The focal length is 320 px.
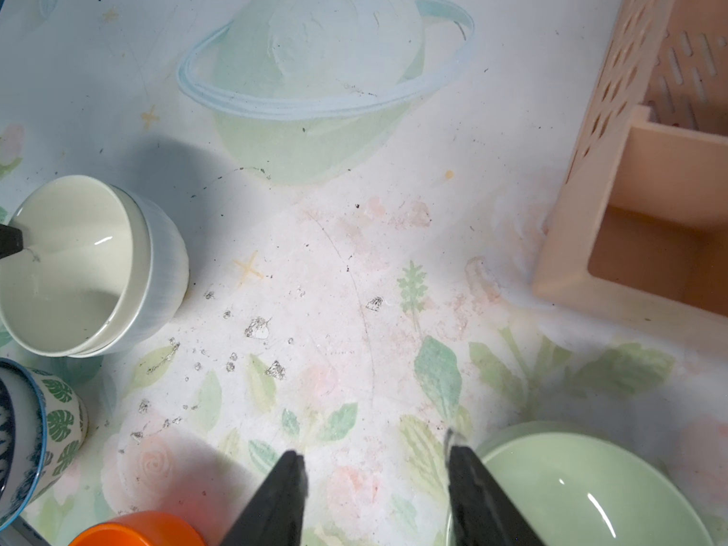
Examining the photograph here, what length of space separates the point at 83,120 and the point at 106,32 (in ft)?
0.308

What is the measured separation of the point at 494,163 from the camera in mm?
240

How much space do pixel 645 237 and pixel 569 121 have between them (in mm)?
90

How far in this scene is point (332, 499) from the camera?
23.7cm

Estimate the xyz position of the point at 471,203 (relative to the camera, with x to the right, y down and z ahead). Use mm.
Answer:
(80, -48, 241)

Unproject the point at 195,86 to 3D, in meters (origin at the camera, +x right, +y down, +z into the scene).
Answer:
(-0.165, -0.170, 0.317)

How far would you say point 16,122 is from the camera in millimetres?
373

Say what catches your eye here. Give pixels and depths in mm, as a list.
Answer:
- pale green bowl [589, 497]: 198 mm

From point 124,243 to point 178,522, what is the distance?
208 mm

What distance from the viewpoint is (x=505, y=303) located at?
0.226 meters

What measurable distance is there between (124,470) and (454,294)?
12.45 inches

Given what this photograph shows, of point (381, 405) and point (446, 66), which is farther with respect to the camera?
point (446, 66)

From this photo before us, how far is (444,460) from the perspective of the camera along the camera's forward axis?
0.222m

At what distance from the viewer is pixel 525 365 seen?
218 mm

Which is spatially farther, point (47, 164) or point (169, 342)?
point (47, 164)

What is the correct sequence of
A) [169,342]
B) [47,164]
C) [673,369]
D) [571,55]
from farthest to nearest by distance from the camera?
[47,164], [169,342], [571,55], [673,369]

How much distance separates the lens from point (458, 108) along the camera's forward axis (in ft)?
0.827

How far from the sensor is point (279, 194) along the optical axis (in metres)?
0.279
